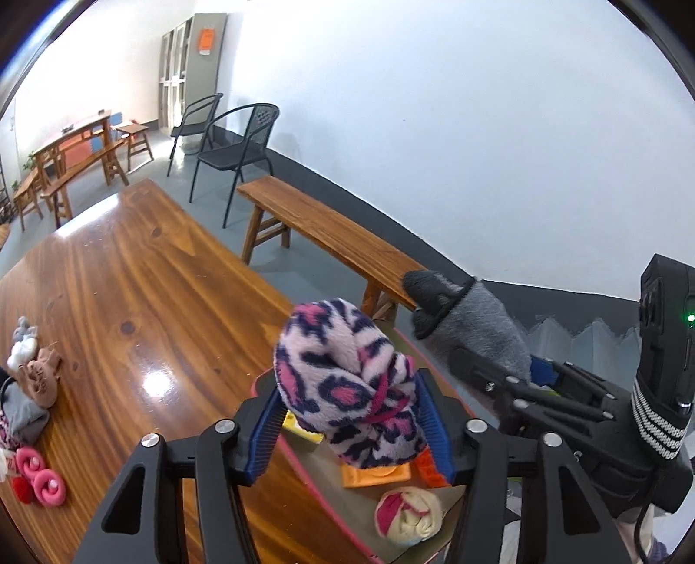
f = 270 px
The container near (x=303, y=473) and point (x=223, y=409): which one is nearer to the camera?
the container near (x=303, y=473)
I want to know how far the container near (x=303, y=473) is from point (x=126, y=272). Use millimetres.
~421 mm
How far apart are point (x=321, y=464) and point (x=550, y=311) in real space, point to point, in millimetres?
~1406 mm
